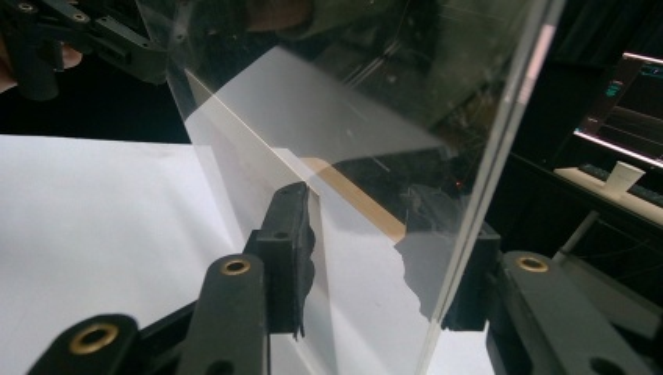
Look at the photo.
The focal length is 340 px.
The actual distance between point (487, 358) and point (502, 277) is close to 0.385 meters.
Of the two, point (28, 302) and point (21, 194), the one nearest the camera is point (28, 302).
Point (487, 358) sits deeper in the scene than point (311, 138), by 0.280 meters.
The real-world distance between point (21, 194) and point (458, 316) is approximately 0.453 meters.
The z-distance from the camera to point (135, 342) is 0.053 meters.
